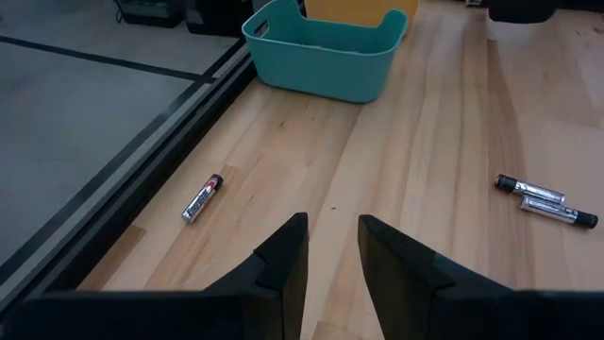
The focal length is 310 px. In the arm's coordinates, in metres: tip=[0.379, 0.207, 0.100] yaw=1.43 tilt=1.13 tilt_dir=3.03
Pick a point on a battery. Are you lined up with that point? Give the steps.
Battery: at (200, 201)
Where the gripper would land, going straight down: (330, 322)
Offset right in the image: about -0.094 m
Offset up in the image: about 0.084 m
Image right, in the arm's axes = (cos(yaw), sin(yaw)) = (cos(1.43), sin(1.43)) = (0.140, 0.990)
Image up, in the arm's axes = (-sin(yaw), cos(yaw)) = (-0.990, 0.140)
Move = offset right * image right + offset up * image up = -0.094 * (0.140, 0.990) + 0.084 * (-0.990, 0.140) = (-0.096, -0.081) m
Goal = tip + move = (0.379, 0.207) + (-0.096, -0.081) = (0.283, 0.126) m
Distance to move = sqrt((-0.096)^2 + (-0.081)^2) = 0.126 m
Lined up (within 0.02 m)? 0.126 >= 0.02, so no
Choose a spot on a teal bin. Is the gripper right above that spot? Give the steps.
Teal bin: at (324, 58)
Where the gripper would land, going straight down: (330, 322)
Offset right in the image: about 0.005 m
Offset up in the image: about 0.204 m
Image right, in the arm's axes = (cos(yaw), sin(yaw)) = (cos(1.43), sin(1.43)) = (0.140, 0.990)
Image up, in the arm's axes = (-sin(yaw), cos(yaw)) = (-0.990, 0.140)
Move = offset right * image right + offset up * image up = 0.005 * (0.140, 0.990) + 0.204 * (-0.990, 0.140) = (-0.201, 0.034) m
Goal = tip + move = (0.379, 0.207) + (-0.201, 0.034) = (0.178, 0.241) m
Distance to move = sqrt((-0.201)^2 + 0.034^2) = 0.204 m
Lined up (within 0.02 m)? 0.204 >= 0.02, so no
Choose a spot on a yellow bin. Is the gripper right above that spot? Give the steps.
Yellow bin: at (357, 17)
Where the gripper would land, going straight down: (330, 322)
Offset right in the image: about 0.052 m
Offset up in the image: about 0.340 m
Image right, in the arm's axes = (cos(yaw), sin(yaw)) = (cos(1.43), sin(1.43)) = (0.140, 0.990)
Image up, in the arm's axes = (-sin(yaw), cos(yaw)) = (-0.990, 0.140)
Move = offset right * image right + offset up * image up = 0.052 * (0.140, 0.990) + 0.340 * (-0.990, 0.140) = (-0.329, 0.099) m
Goal = tip + move = (0.379, 0.207) + (-0.329, 0.099) = (0.050, 0.306) m
Distance to move = sqrt((-0.329)^2 + 0.099^2) = 0.344 m
Lined up (within 0.02 m)? 0.344 >= 0.02, so no
